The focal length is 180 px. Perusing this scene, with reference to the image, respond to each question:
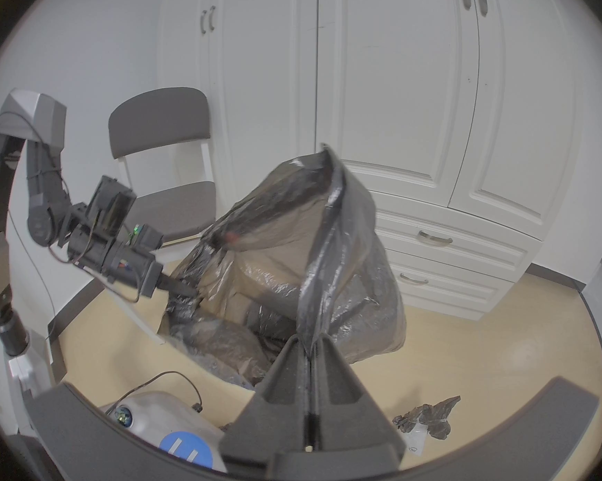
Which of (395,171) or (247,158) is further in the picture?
(247,158)

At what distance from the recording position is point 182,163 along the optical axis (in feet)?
2.405

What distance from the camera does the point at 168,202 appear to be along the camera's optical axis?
0.461 metres

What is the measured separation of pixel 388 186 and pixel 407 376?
0.593 metres

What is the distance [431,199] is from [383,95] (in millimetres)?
295

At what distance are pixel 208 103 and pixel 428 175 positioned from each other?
29.79 inches

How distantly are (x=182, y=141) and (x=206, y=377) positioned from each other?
79.9 cm

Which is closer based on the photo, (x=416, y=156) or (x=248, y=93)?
(x=416, y=156)

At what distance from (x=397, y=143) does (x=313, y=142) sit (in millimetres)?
225

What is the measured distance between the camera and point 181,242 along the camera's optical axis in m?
0.361

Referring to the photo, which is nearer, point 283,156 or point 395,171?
point 395,171

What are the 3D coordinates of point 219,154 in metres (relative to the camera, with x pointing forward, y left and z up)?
(0.625, 0.319, 0.334)

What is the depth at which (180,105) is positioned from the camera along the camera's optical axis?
45.3cm

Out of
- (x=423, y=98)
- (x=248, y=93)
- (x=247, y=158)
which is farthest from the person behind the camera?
(x=247, y=158)

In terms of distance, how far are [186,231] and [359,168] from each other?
457 mm

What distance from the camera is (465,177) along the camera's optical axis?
339 millimetres

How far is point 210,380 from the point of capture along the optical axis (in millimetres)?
434

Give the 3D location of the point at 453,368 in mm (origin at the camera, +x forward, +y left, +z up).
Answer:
(410, -529, -448)

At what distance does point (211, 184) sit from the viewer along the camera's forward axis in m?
0.592

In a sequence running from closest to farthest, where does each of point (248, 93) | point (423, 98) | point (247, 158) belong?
point (423, 98), point (248, 93), point (247, 158)

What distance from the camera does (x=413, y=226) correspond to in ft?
1.552

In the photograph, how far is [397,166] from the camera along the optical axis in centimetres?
41.2

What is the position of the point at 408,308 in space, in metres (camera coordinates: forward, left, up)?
(0.641, -0.442, -0.283)
